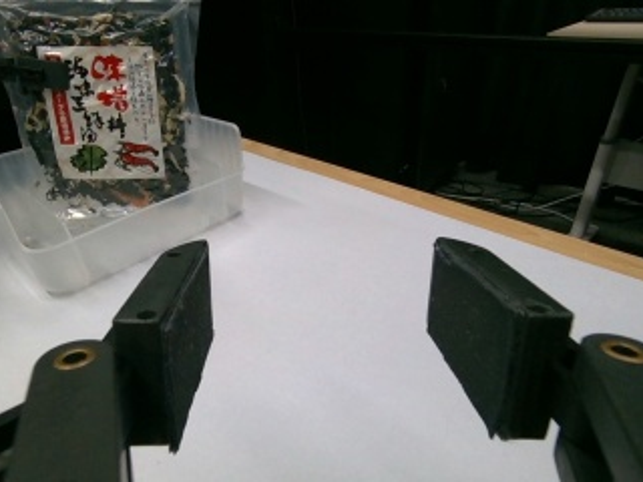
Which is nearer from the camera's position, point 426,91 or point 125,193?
point 125,193

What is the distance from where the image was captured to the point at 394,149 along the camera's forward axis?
1717 millimetres

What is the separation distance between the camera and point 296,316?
0.330 meters

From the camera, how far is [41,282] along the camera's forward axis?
0.341 metres

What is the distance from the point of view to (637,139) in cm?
160.5

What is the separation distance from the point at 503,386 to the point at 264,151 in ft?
2.140

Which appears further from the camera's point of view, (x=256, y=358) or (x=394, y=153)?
(x=394, y=153)

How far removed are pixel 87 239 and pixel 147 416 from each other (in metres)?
0.316

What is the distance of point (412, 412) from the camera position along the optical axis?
257mm

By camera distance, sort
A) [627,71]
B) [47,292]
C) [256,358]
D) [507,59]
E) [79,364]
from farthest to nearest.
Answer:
[507,59] → [627,71] → [47,292] → [256,358] → [79,364]

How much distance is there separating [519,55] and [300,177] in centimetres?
74.5

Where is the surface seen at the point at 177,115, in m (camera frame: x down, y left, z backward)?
(-0.121, 0.139, -0.411)

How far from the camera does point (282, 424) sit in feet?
0.818

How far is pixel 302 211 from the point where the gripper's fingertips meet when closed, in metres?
0.367

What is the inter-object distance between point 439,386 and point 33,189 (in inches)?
16.23

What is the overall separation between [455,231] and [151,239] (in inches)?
11.39

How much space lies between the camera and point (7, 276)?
0.375 meters

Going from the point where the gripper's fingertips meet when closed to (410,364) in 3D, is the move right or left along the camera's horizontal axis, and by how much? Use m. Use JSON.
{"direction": "right", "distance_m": 0.058}

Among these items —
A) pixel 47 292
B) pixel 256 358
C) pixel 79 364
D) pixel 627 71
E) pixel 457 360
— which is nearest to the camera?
pixel 79 364

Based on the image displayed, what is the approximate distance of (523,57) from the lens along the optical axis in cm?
102.0

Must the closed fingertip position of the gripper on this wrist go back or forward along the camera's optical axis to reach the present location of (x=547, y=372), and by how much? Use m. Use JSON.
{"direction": "back", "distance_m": 0.038}

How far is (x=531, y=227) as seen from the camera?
461mm

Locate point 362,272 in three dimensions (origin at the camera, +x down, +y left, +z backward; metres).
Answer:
(0.027, -0.034, -0.380)

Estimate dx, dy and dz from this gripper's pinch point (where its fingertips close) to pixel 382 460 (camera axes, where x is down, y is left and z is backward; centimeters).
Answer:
(10.9, -3.3, -11.9)

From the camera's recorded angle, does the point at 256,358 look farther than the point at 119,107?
No

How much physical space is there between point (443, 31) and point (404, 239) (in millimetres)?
1397

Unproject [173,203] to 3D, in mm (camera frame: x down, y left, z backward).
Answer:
(-34, 136, -392)
